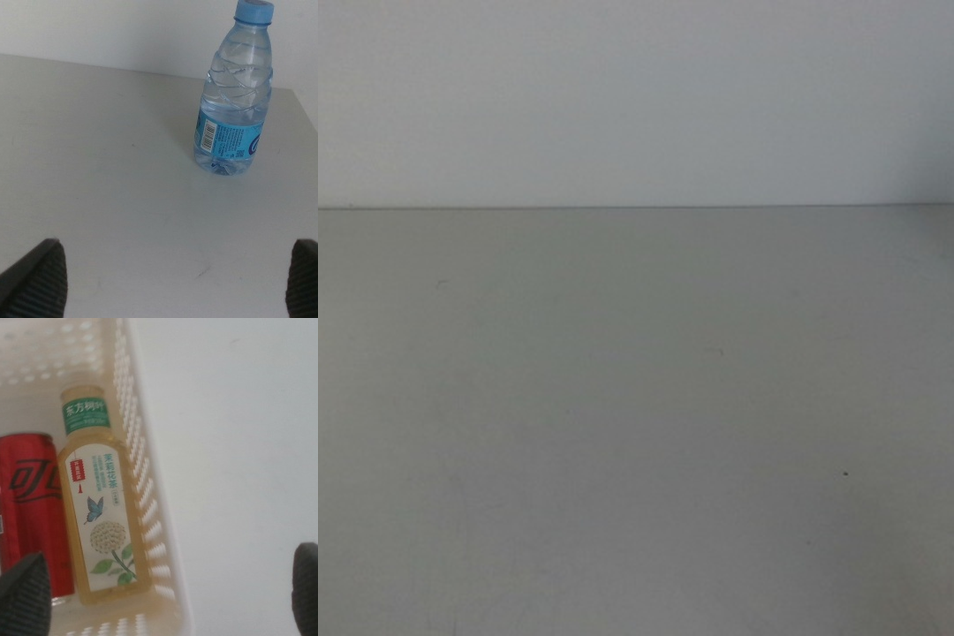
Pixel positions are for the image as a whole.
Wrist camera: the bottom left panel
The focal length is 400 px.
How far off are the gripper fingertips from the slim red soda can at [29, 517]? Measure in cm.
About 21.4cm
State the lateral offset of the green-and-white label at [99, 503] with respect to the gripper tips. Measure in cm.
5.1cm left
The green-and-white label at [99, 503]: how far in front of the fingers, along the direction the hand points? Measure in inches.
About 7.1in
